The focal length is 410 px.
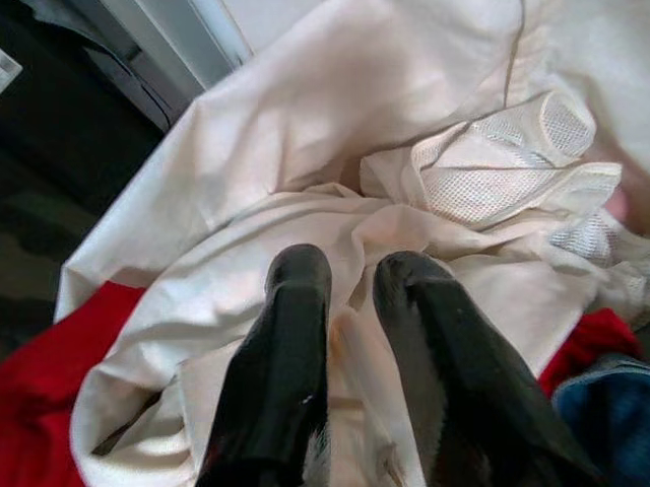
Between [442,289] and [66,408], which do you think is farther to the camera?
[66,408]

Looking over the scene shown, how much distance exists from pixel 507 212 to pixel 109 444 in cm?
25.9

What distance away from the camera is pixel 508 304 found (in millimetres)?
223

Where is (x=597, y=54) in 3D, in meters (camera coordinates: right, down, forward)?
(0.131, -0.088, 0.196)

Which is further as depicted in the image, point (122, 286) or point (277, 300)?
point (122, 286)

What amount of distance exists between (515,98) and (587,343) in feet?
0.457

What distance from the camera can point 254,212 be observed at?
0.879 feet

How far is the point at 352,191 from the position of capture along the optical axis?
300 mm

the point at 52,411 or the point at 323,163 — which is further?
the point at 323,163

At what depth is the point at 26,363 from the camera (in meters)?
0.181

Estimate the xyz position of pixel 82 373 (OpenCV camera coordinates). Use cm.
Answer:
(-11.2, 6.3, 19.2)

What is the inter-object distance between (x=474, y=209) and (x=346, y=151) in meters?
0.097

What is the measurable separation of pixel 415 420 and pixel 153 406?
15.0 cm

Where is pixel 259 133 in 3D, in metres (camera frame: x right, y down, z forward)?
(-0.036, -0.058, 0.230)

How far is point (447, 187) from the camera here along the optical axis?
0.287m

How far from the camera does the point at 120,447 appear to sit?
166mm

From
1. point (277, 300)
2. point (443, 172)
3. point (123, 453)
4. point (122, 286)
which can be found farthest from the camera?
point (443, 172)

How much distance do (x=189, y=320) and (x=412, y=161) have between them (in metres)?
0.176

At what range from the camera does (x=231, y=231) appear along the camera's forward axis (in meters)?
0.260

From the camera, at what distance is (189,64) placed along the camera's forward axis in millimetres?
270

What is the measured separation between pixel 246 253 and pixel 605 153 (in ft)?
0.730

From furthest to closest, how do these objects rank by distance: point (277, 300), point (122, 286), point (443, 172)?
point (443, 172) > point (122, 286) > point (277, 300)

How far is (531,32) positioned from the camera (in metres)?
0.196
